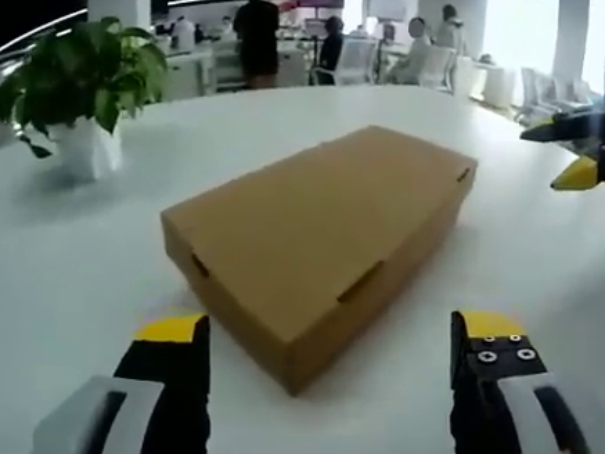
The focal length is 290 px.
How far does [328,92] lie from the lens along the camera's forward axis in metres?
0.948

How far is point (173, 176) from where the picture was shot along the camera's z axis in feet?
1.510

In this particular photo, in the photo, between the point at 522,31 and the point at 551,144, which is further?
the point at 522,31

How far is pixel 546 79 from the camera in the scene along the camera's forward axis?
6.972ft

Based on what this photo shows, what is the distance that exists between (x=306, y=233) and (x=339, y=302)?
6.0 cm

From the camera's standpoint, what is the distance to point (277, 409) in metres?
0.184

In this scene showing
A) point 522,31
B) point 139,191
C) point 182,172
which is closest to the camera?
point 139,191

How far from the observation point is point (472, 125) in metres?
0.683

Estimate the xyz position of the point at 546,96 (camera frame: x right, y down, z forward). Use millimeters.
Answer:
(2650, -1340, 2121)

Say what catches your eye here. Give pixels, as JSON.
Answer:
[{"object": "white tabletop", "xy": [29, 273]}]

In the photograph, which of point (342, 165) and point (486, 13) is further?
point (486, 13)

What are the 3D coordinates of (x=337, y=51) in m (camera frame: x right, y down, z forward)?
(0.297, -1.611, 2.349)

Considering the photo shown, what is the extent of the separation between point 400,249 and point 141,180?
1.461 feet

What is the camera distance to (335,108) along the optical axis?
76.4 cm

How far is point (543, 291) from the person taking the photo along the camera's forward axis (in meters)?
0.237

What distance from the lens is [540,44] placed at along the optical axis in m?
2.849

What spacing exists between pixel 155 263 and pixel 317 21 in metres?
3.333

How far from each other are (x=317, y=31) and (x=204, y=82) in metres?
1.386
